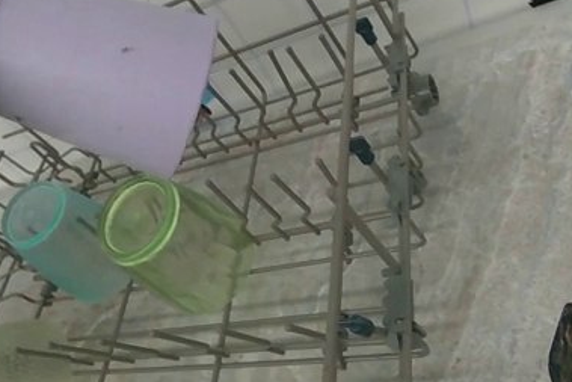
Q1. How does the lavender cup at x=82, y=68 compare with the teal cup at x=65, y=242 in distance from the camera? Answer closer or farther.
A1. closer

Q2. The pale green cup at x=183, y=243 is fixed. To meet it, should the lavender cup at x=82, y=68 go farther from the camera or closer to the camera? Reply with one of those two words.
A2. farther

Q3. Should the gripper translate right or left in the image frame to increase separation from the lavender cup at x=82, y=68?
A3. right

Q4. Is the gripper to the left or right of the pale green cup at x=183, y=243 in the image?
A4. right

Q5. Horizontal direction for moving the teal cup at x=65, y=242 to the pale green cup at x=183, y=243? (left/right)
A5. right

